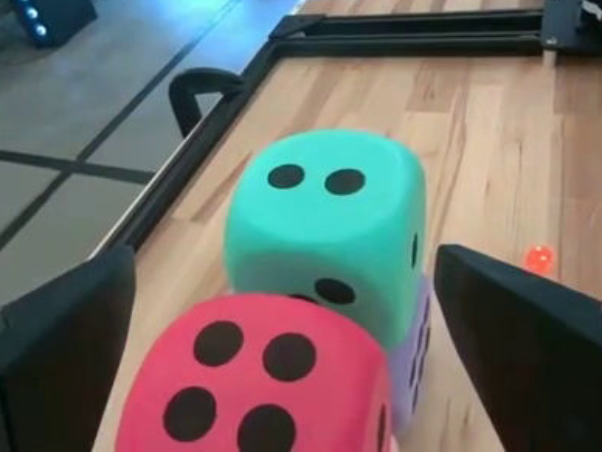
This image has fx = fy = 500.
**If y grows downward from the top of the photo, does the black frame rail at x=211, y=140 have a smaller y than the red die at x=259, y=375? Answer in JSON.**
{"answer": "yes"}

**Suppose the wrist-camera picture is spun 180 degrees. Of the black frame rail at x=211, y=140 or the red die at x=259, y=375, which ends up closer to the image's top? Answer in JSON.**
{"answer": "the red die"}

